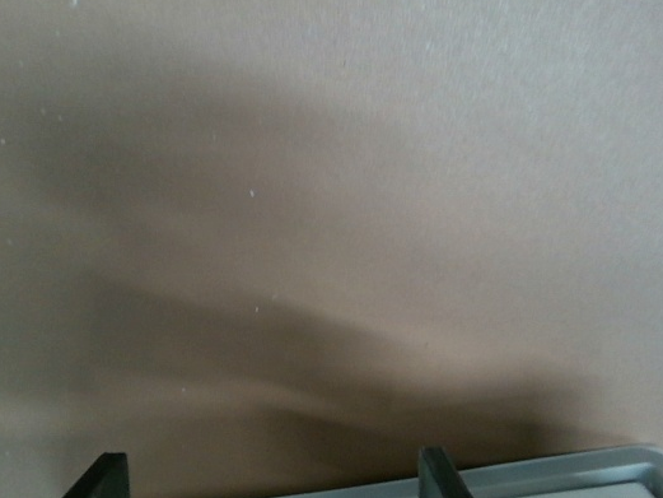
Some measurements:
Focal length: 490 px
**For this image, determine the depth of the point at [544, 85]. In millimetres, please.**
166 millimetres

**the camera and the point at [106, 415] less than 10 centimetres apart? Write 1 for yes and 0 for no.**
0

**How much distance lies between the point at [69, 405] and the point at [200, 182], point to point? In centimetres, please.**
11.8 centimetres

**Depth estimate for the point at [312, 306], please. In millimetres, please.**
192 millimetres

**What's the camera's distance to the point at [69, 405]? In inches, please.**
8.1 inches

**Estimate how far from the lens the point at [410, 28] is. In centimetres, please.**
15.9 centimetres

